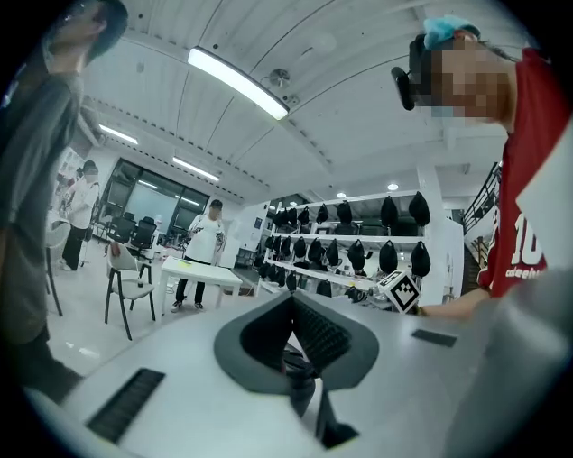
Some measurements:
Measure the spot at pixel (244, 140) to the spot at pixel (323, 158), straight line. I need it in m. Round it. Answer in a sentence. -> The direct distance between the spot at pixel (244, 140) and the spot at pixel (323, 158) works out to 1.5 metres.
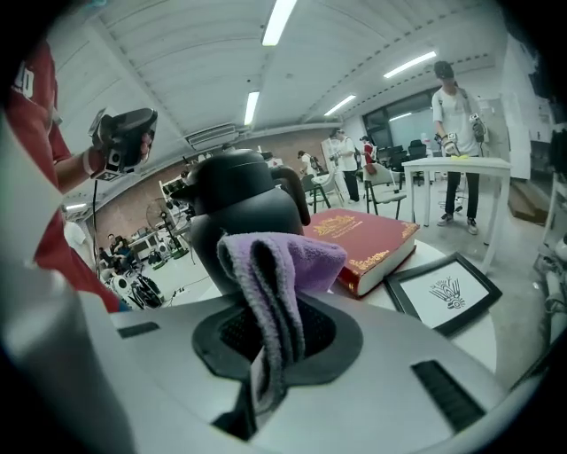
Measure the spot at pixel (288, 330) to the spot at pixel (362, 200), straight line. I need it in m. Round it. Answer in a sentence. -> The direct distance between the spot at pixel (288, 330) and the spot at pixel (362, 200) works out to 3.2 metres.
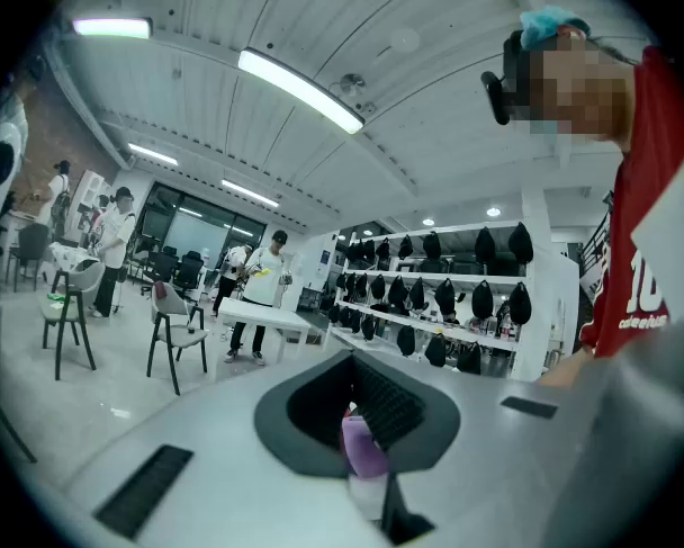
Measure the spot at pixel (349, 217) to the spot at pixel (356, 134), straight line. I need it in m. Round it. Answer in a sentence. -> The direct distance between the spot at pixel (349, 217) and the spot at pixel (356, 134) works out to 2.1 metres.
